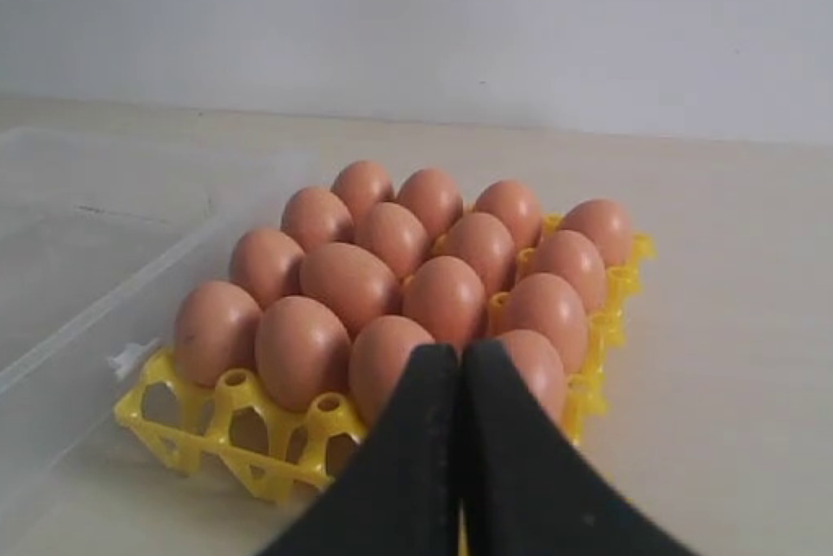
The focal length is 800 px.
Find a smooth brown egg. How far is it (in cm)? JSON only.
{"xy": [304, 344], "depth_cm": 35.1}
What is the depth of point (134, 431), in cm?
36.4
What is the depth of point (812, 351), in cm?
43.9
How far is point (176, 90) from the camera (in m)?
0.794
